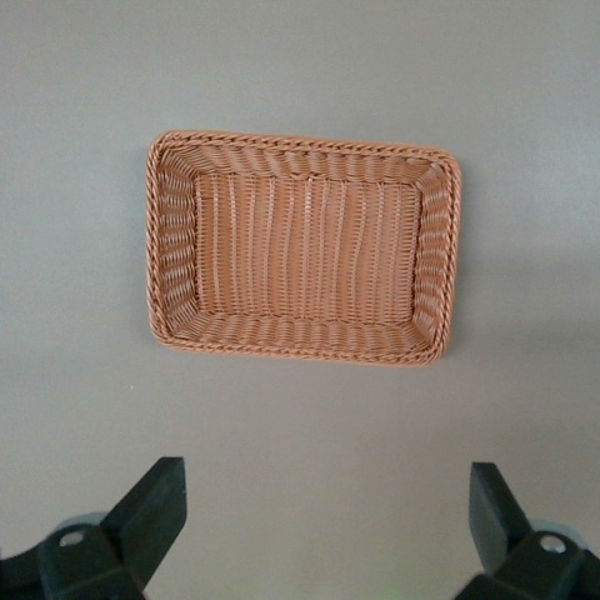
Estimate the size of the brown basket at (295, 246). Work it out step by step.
Actual size ≈ 34.4 cm
Opposite edges: (148, 237), (456, 258)
Size in pixels = √((456 − 148)² + (258 − 237)²) = 309 px
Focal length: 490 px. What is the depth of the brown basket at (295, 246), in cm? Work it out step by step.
Depth = focal length × actual size / size in pixels = 490 × 34.4 / 309 = 54.6 cm
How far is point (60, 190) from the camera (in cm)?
58.8
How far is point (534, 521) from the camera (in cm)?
66.3
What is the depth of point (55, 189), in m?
0.587
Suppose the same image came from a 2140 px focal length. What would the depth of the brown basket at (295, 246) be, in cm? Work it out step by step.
Depth = focal length × actual size / size in pixels = 2140 × 34.4 / 309 = 238.2 cm
